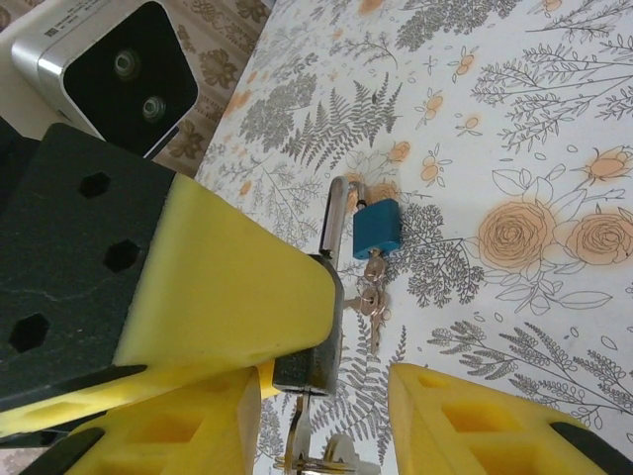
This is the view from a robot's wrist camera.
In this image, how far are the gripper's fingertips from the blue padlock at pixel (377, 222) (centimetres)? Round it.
Around 18 centimetres to the blue padlock at pixel (377, 222).
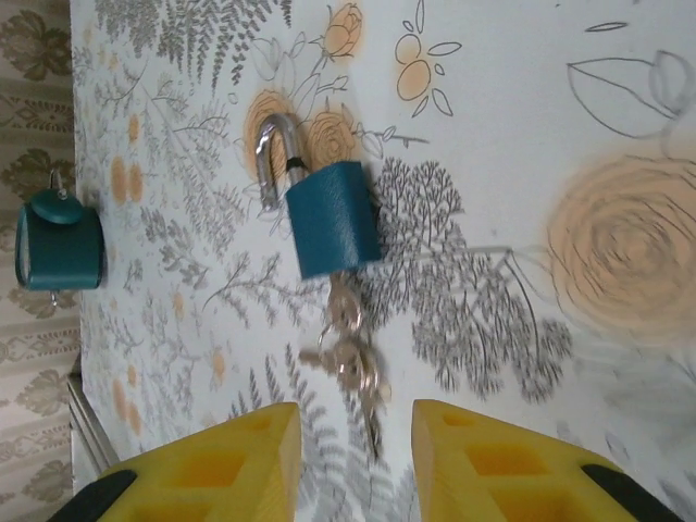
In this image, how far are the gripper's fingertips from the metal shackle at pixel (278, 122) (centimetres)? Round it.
Around 12 centimetres to the metal shackle at pixel (278, 122).
